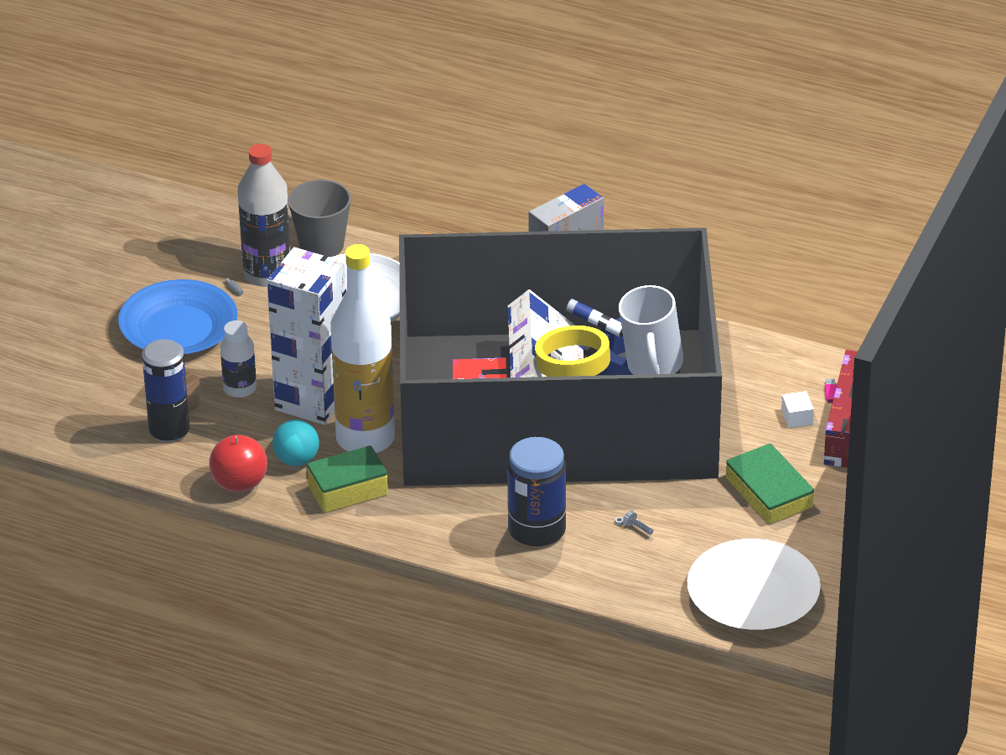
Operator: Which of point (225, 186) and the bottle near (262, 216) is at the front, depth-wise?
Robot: The bottle near (262, 216).
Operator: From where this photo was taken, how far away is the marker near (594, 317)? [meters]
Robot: 5.09 metres.
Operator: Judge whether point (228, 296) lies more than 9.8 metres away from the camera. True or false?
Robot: False.
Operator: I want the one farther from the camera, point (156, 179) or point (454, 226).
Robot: Point (454, 226).
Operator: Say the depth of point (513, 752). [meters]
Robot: 5.49 metres.
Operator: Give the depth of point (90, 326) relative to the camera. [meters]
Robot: 5.20 metres.
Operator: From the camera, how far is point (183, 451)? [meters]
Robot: 5.00 metres.
